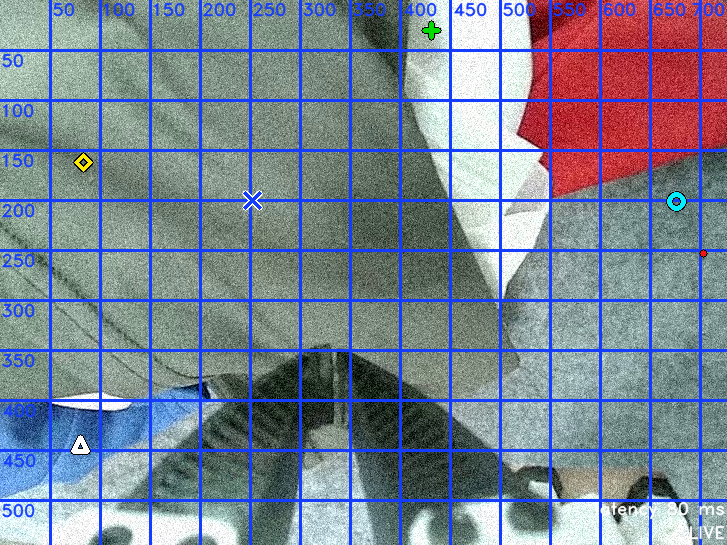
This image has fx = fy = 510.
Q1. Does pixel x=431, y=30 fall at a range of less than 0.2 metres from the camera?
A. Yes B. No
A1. A

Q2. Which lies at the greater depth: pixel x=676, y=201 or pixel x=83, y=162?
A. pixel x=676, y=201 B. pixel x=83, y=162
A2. A

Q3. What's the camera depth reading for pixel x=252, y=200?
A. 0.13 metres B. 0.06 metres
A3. A

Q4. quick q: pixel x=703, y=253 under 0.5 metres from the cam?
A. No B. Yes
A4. B

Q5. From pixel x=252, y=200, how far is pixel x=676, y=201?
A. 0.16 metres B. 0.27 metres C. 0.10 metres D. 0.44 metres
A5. A

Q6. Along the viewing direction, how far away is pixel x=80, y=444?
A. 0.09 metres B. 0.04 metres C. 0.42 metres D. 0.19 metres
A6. D

